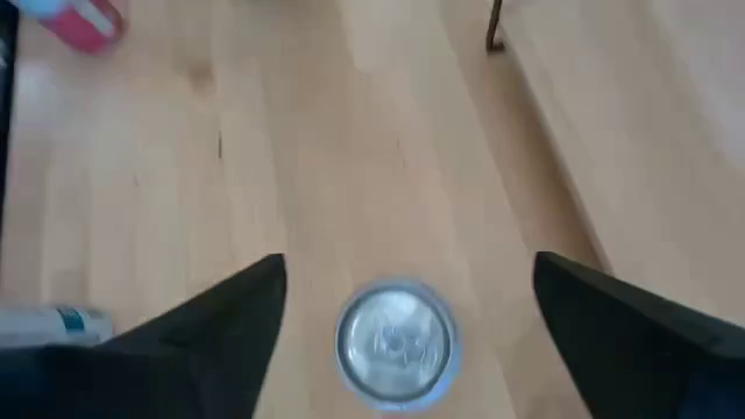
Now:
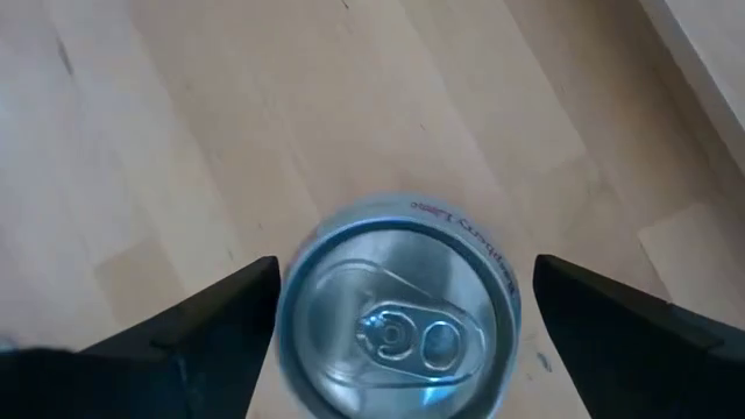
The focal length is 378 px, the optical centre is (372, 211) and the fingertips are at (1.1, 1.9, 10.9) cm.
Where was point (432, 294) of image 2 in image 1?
[416, 329]
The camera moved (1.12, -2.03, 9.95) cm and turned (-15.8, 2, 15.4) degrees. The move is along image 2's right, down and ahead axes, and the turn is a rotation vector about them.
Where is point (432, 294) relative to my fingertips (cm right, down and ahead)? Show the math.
In image 1: (416, 329)
Lens distortion: small
With the camera's turn undone = (416, 329) rotated by (15.8, -2, -15.4) degrees = (416, 209)
Shift in y = 209 − 294 = -85 px
Pixels from centre = 209 − 211 = -2 px
Depth = (focal length × move down − pixels from centre × move ahead) / shift = (378 × (-2.03) − (-2) × 9.95) / (-85) = (-767.34 − (-19.9)) / (-85) = -747.44 / (-85) = 8.8 cm
Right of the camera = (x − centre x) × depth / focal length = (432 − 372) × 8.8 / 378 = 1.4 cm
Down from the camera = (y − centre y) × depth / focal length = (294 − 211) × 8.8 / 378 = 1.9 cm
From the fingertips = (right, down, depth) − fingertips = (1.4, 1.9, 8.8) − (1.1, 1.9, 10.9) = (0.3, 0.0, -2.1) cm
Between the fingers? yes
